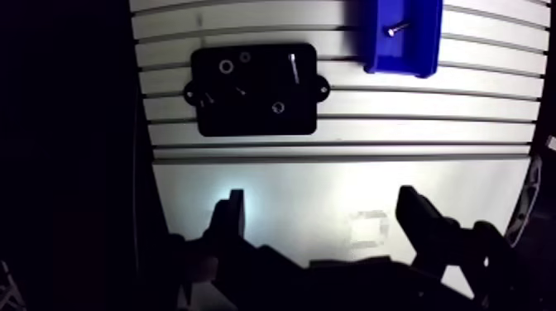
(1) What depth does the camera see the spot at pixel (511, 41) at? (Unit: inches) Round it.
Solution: 17 in
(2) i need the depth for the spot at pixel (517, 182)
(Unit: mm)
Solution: 540 mm
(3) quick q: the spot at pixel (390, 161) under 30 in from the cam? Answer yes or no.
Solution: Yes
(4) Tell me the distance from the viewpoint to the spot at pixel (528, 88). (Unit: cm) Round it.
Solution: 46 cm
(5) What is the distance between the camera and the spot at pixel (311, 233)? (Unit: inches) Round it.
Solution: 25 in
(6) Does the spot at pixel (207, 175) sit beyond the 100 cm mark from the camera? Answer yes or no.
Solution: No
